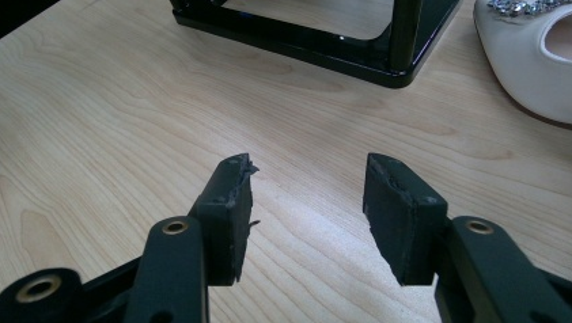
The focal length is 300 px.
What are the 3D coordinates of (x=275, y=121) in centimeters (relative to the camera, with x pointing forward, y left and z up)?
(22.6, 0.8, 3.1)

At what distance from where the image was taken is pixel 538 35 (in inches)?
6.53

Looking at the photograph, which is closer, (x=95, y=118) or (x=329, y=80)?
(x=329, y=80)

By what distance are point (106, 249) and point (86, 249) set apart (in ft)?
0.054

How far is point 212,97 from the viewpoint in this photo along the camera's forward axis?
0.255m

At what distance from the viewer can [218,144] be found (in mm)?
226

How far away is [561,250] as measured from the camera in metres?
0.145

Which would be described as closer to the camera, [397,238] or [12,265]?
[397,238]

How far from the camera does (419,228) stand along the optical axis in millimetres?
72

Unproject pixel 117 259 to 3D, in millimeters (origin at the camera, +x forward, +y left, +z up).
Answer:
(191, 110, -64)

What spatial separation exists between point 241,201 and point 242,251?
0.015 meters

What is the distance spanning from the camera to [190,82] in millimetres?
272

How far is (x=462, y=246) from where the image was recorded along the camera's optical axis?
0.204 ft

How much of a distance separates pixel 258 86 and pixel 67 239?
0.183 meters

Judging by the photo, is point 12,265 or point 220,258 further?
point 12,265

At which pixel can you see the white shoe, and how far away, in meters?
(534, 60), 0.165 meters

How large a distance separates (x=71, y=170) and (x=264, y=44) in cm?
19.8

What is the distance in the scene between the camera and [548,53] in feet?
0.522
